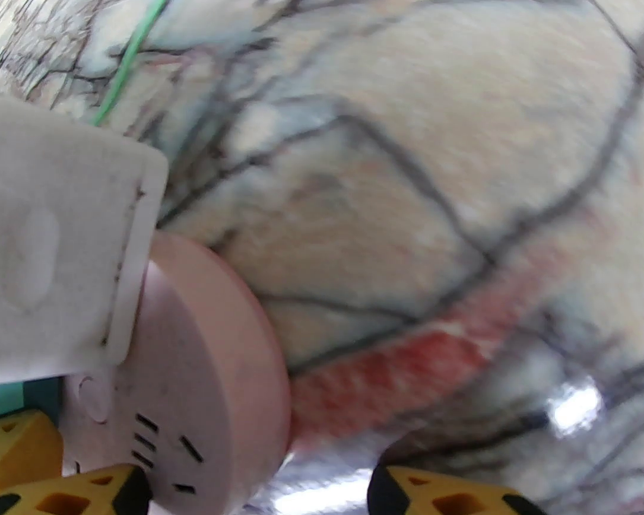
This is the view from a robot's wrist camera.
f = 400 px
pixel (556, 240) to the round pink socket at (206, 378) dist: 8.5 cm
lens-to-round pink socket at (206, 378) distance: 7.9 cm
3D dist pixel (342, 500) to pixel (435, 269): 6.9 cm
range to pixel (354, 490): 9.7 cm
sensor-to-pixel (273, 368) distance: 9.7 cm
